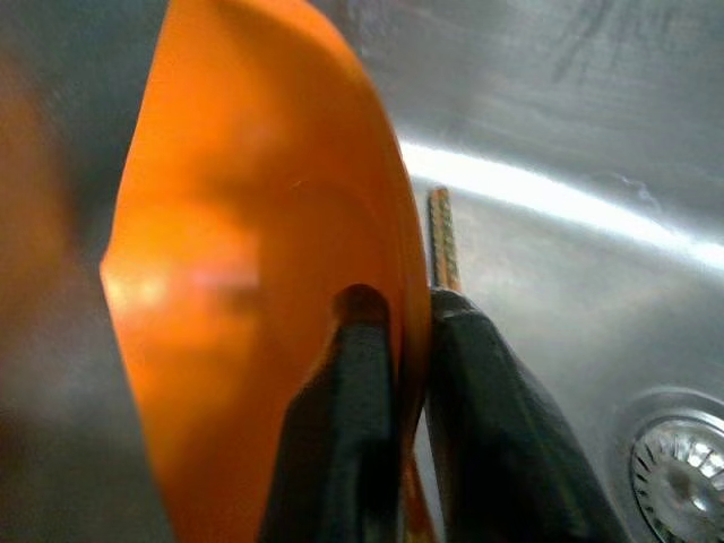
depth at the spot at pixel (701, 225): 28 cm
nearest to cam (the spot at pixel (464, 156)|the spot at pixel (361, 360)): the spot at pixel (361, 360)
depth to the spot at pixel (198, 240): 16 cm
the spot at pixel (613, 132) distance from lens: 26 cm
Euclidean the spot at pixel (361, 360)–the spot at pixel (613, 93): 25 cm
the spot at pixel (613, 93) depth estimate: 25 cm
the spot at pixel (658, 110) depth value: 24 cm
